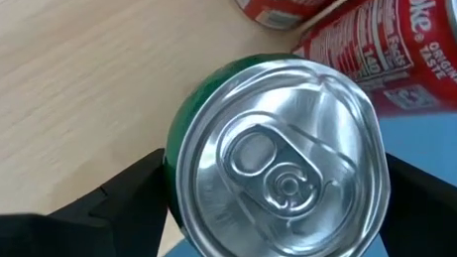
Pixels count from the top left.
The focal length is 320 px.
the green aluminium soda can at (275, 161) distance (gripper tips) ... 3.0 centimeters.
